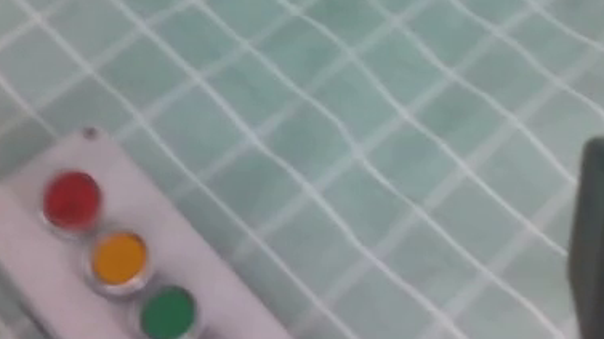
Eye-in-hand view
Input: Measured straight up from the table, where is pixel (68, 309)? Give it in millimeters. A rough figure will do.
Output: 64 millimeters.
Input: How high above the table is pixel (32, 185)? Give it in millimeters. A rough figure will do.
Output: 64 millimeters.
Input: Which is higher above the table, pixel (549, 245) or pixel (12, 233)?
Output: Pixel (12, 233).
